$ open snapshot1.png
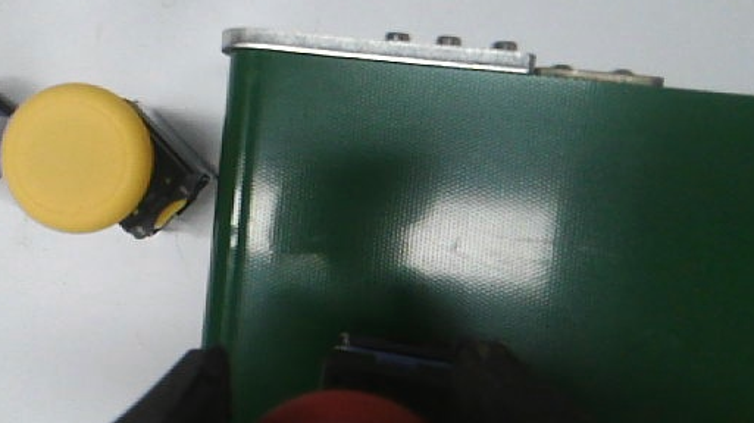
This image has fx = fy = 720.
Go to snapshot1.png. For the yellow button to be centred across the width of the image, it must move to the right.
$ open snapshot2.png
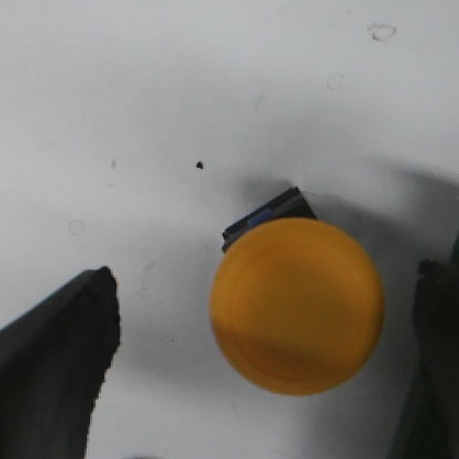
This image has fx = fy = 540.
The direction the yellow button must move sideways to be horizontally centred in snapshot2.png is left.
